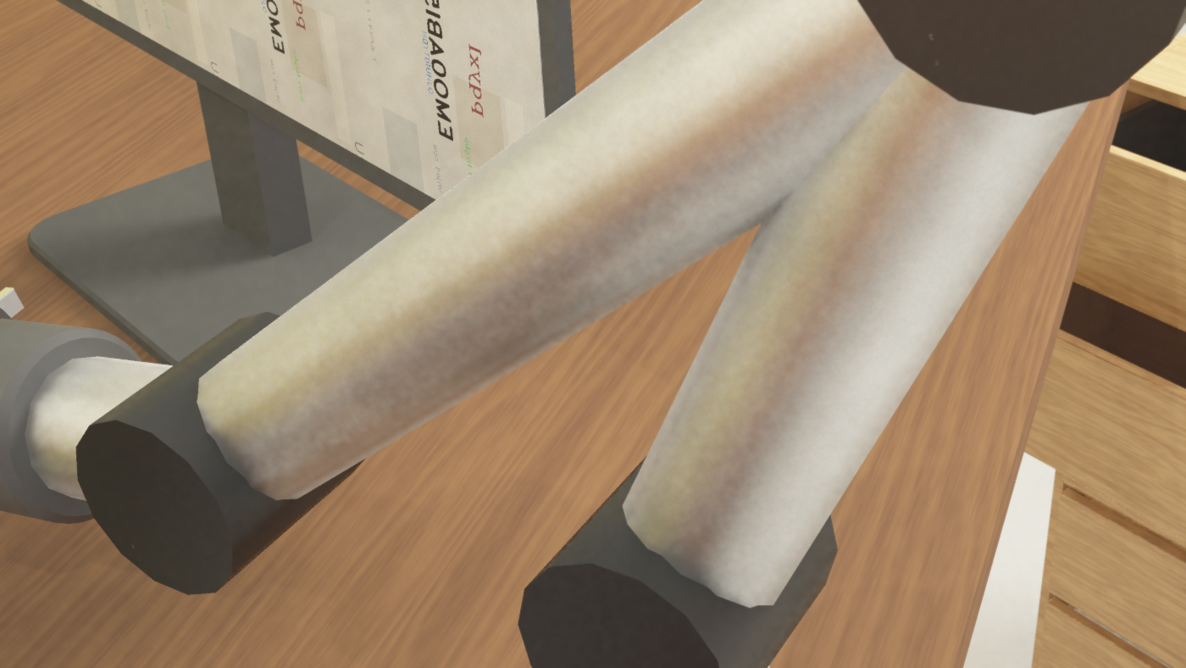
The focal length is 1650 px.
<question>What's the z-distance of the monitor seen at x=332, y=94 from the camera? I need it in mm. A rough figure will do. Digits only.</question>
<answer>745</answer>
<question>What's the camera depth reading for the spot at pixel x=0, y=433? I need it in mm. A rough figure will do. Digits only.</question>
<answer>537</answer>
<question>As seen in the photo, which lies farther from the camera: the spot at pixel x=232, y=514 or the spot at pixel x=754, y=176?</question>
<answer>spot at pixel x=232, y=514</answer>
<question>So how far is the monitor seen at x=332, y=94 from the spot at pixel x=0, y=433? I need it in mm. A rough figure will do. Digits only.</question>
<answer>262</answer>
